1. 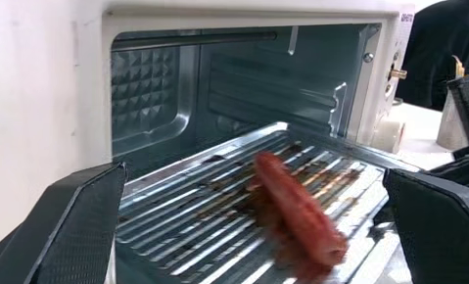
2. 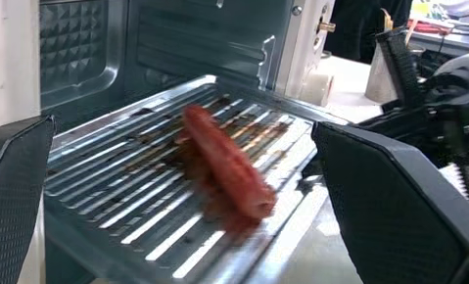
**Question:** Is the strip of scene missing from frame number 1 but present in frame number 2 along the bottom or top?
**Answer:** Bottom.

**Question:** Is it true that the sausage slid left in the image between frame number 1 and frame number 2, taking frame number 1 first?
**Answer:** Yes.

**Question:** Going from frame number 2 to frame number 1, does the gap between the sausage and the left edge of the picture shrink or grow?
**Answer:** Grow.

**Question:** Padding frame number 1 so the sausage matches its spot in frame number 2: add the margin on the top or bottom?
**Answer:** Bottom.

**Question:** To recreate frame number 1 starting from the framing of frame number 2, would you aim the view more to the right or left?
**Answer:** Left.

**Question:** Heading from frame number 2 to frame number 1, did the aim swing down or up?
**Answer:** Up.

